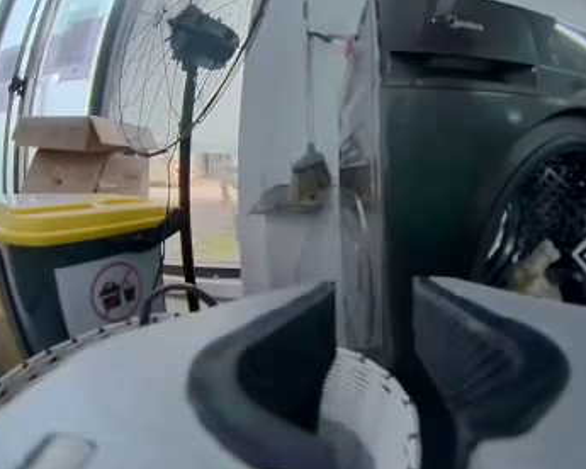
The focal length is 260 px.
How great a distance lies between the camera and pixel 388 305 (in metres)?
0.27

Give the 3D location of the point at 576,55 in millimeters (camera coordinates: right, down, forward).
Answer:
(366, -213, 144)

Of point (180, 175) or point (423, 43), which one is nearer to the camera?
point (423, 43)

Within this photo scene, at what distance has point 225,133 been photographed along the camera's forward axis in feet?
3.99

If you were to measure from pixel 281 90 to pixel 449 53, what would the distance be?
80.9 centimetres

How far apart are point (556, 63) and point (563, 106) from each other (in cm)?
5.9

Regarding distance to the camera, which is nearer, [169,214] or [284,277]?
[169,214]

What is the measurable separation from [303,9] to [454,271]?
1099 mm

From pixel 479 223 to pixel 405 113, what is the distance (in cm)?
14.3

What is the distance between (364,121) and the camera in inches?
11.08

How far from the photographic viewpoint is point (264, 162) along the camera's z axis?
94.2cm

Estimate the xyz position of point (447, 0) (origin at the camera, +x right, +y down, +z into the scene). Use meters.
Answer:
(0.158, -0.249, 0.165)

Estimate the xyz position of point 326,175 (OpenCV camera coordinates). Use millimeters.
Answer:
(118, -208, 905)

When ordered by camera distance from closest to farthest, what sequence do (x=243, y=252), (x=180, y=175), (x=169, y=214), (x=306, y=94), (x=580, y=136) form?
(x=580, y=136)
(x=169, y=214)
(x=180, y=175)
(x=306, y=94)
(x=243, y=252)

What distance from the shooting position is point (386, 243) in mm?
250

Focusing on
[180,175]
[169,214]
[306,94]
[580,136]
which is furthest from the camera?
[306,94]

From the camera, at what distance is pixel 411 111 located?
0.20 meters

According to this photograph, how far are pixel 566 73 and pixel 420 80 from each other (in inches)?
8.58

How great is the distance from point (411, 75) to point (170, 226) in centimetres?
56.6

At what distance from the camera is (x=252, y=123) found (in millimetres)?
912

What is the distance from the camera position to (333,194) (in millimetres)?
836

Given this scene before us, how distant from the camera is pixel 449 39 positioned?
17.7 centimetres

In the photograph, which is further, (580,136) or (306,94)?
(306,94)
